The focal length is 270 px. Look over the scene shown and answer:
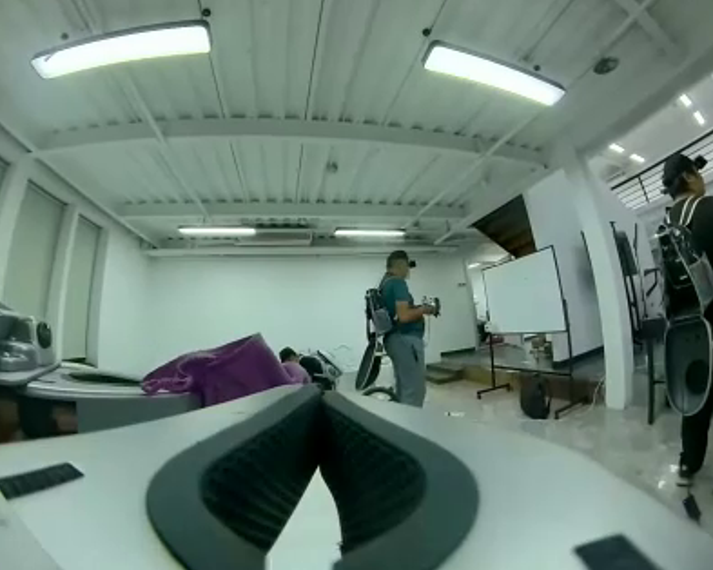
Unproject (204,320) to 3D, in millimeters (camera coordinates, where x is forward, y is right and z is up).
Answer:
(4393, -2656, -672)

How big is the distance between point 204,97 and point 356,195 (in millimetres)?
2328

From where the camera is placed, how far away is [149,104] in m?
1.543

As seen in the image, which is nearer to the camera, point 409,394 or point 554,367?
point 409,394

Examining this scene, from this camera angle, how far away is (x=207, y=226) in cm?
354.0

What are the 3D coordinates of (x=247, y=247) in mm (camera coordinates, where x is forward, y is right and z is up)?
(4531, -1905, 636)

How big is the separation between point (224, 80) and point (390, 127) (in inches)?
58.73

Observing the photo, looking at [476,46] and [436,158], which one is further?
[436,158]

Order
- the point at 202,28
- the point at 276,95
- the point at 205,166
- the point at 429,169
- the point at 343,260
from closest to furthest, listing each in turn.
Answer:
the point at 202,28 → the point at 276,95 → the point at 205,166 → the point at 429,169 → the point at 343,260

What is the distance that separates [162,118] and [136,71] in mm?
526

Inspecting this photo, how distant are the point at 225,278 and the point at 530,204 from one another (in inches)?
196.72

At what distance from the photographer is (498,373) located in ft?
12.280

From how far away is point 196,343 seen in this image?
4287 millimetres

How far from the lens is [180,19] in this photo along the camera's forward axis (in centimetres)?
96.4

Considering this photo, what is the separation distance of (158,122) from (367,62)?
181.0cm

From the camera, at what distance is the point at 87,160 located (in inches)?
76.03

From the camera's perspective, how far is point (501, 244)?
15.266ft

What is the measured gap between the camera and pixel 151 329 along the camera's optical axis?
4.092m

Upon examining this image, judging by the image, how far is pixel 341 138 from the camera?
2143mm

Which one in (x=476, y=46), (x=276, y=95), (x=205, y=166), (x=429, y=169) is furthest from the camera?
(x=429, y=169)

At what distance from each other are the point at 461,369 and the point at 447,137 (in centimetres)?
372.8

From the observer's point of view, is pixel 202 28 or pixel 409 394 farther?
pixel 409 394

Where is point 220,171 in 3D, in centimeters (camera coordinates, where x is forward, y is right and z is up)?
(271.2, -153.7, 127.9)
